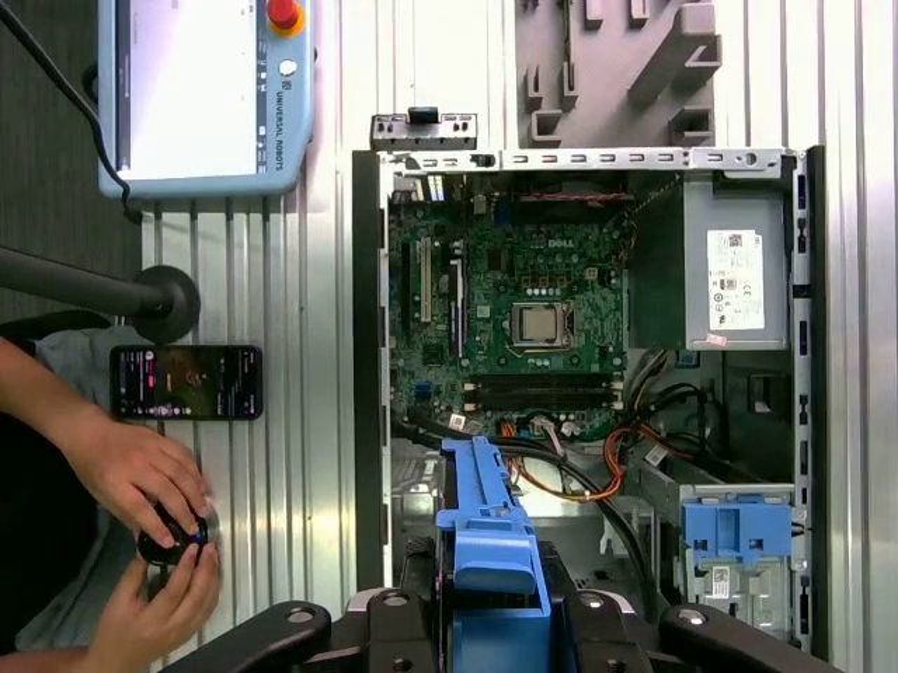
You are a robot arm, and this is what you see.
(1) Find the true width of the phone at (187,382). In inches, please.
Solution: Maybe 3.1 inches.
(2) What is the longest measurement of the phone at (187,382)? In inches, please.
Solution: About 6.4 inches, I think.
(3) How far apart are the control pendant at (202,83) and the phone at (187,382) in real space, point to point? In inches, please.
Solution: 12.2 inches or so.
